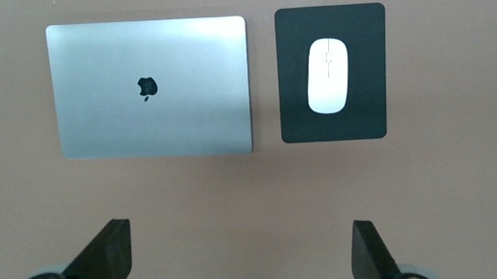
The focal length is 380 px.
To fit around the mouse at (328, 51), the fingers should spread 5.9 cm.
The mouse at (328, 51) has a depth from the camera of 56.5 cm.
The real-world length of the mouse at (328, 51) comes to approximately 11.6 cm.
